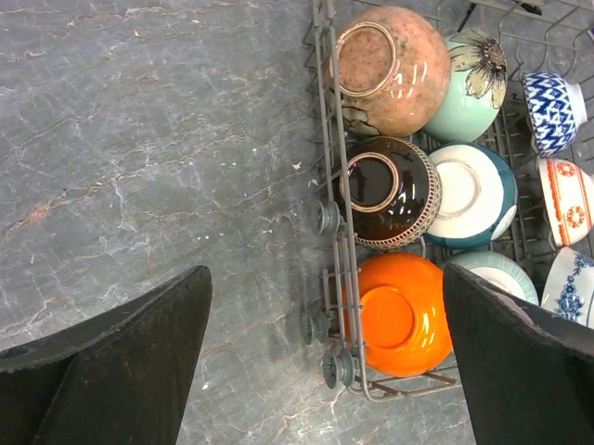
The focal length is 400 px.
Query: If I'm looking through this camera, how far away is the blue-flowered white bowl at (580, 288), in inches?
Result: Approx. 15.8in
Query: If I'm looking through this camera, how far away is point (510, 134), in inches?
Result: Approx. 20.2in
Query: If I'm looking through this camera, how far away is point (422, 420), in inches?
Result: Approx. 16.2in
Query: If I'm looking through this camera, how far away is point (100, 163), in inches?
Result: Approx. 14.4in
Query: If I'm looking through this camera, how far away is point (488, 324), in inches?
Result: Approx. 4.0in
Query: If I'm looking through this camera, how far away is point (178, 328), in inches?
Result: Approx. 4.7in
